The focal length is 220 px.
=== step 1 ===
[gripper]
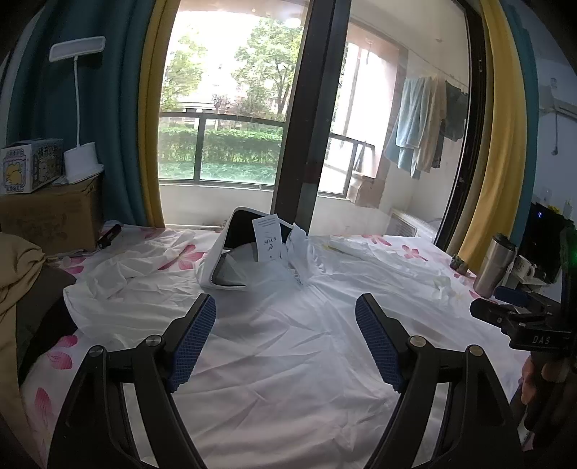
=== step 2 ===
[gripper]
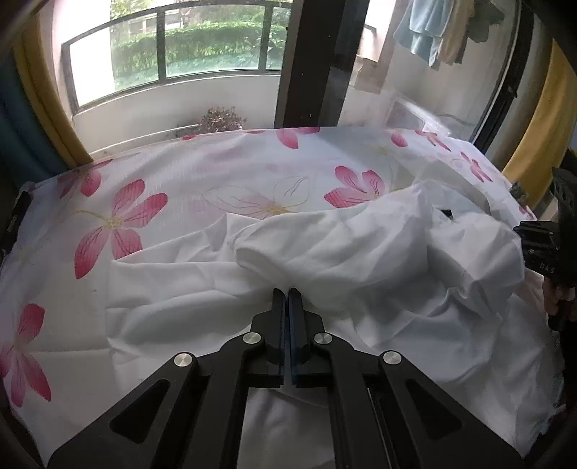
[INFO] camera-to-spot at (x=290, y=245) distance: 4.8 inches
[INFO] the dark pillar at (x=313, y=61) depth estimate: 9.5 inches
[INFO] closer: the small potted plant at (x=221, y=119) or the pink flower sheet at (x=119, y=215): The pink flower sheet
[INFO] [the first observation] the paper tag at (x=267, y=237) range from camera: 16.3 inches
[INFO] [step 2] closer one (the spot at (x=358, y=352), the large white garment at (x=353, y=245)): The spot at (x=358, y=352)
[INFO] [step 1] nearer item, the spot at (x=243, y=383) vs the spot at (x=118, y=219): The spot at (x=243, y=383)
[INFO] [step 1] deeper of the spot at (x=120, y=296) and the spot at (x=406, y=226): The spot at (x=406, y=226)
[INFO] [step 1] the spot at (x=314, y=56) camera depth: 17.0 inches
